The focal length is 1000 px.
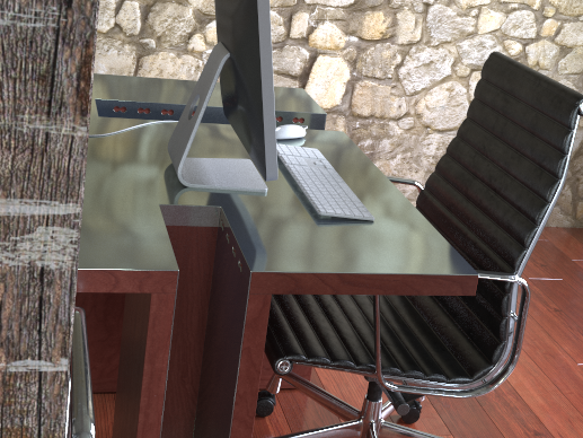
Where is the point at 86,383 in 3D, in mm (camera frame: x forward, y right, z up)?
(1427, -284, -226)

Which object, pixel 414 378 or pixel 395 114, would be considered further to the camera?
pixel 395 114

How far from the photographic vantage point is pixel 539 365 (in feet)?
10.2

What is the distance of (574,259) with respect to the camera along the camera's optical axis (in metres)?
4.00

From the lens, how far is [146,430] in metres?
1.76

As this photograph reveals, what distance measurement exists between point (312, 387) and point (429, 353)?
17.6 inches

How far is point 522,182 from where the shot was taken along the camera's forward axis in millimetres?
2116

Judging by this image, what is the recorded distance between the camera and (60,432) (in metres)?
0.83

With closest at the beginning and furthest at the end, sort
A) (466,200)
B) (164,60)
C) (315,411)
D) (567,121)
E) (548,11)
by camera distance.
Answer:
(567,121), (466,200), (315,411), (164,60), (548,11)

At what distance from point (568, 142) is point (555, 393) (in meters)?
1.19

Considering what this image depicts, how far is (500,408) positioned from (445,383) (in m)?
0.84

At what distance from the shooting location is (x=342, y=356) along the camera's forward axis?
2.02 meters

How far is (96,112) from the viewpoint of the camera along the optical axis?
8.04 feet

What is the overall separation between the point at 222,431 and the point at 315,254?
366 millimetres

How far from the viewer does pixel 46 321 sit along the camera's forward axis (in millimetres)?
791

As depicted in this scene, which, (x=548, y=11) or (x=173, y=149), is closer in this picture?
(x=173, y=149)

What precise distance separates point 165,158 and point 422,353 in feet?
2.27

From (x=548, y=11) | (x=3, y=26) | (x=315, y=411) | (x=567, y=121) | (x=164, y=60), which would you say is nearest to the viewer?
(x=3, y=26)

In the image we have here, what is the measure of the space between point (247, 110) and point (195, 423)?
669mm

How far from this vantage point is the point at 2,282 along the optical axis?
771 millimetres

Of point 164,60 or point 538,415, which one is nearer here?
point 538,415

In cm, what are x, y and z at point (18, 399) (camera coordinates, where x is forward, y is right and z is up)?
(81, -21, -14)

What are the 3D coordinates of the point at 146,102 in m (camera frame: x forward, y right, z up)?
(2.60, -0.38, 0.30)
